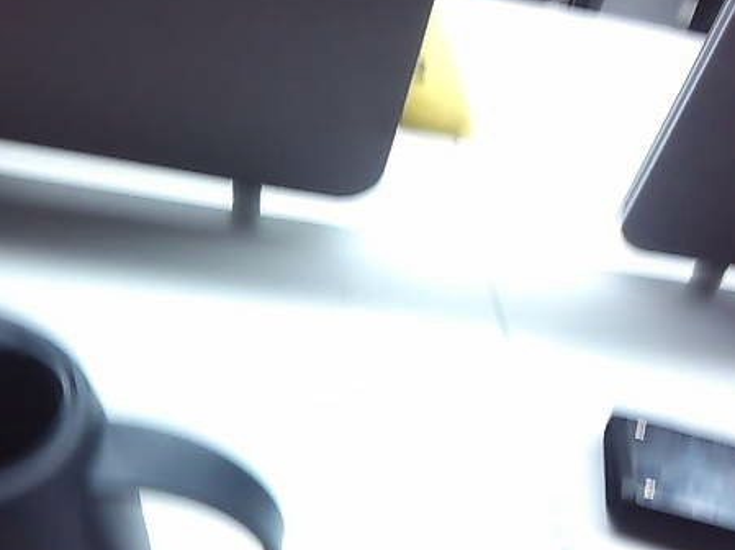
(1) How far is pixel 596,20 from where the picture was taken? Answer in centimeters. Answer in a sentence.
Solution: From the viewpoint of this photo, pixel 596,20 is 122.3 cm away.
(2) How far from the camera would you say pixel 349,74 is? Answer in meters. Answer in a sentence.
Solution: Seen from the camera, pixel 349,74 lies at a depth of 0.518 m.
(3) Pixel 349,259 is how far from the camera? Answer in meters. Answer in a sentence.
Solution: The depth of pixel 349,259 is 0.574 m.
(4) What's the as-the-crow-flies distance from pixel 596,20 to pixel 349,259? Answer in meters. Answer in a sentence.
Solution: The vector from pixel 596,20 to pixel 349,259 has a length of 0.844 m.
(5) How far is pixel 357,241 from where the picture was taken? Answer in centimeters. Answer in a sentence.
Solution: Looking through the camera, pixel 357,241 is about 59.7 cm away.
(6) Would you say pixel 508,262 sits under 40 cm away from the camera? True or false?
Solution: false
